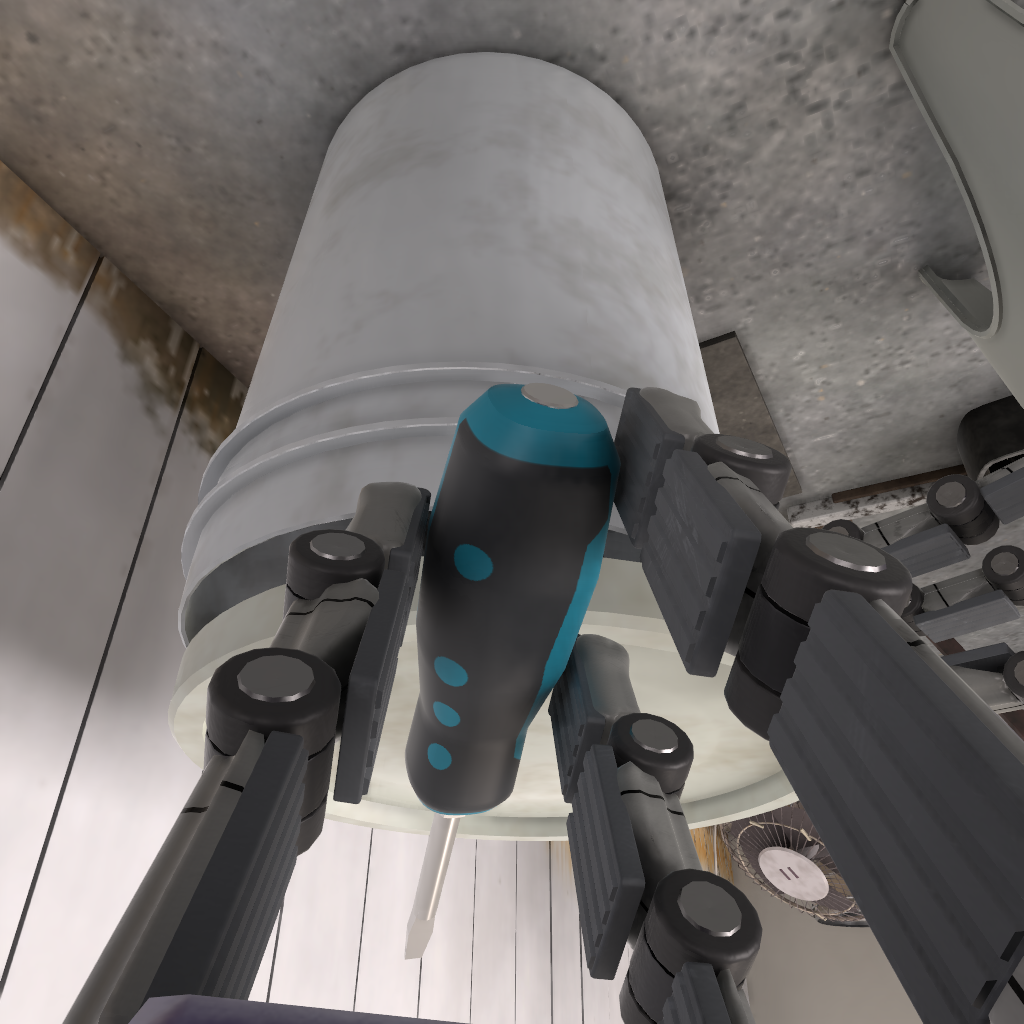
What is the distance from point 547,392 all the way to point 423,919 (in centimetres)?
13.9

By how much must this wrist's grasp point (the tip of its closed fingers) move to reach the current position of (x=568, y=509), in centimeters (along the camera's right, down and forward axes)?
(1.0, -1.6, -1.2)

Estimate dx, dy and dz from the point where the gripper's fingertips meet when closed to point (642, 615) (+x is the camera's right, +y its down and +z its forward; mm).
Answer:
(40, 16, 100)

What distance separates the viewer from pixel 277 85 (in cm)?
52.4

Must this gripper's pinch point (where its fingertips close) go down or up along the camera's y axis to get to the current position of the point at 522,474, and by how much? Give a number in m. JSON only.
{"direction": "up", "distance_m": 0.021}

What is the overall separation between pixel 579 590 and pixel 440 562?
0.98 inches

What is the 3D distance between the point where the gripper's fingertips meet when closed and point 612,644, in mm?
35

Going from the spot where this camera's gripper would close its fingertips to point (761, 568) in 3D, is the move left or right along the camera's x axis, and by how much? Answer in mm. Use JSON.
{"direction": "right", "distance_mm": 32}

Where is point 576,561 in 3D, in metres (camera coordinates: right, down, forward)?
(0.011, 0.008, 0.140)

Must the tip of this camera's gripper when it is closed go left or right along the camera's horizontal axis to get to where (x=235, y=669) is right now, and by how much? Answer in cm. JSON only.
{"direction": "left", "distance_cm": 3.1}

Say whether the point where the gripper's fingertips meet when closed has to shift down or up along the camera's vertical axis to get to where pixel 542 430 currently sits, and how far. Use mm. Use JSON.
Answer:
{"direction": "up", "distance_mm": 28}

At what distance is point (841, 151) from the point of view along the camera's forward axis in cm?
55.7

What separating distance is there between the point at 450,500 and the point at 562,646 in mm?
35

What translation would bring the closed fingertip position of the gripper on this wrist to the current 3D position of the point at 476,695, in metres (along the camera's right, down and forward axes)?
(-0.006, 0.019, 0.005)

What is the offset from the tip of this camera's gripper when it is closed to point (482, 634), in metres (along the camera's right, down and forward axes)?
(-0.004, 0.006, -0.003)

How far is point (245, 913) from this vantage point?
69mm

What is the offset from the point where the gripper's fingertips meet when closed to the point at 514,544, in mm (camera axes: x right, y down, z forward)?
(1, -10, -12)

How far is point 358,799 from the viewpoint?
10.6cm

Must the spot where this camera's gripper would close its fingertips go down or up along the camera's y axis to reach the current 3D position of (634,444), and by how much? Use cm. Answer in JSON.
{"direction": "up", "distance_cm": 2.7}

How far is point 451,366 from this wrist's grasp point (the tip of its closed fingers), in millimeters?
195
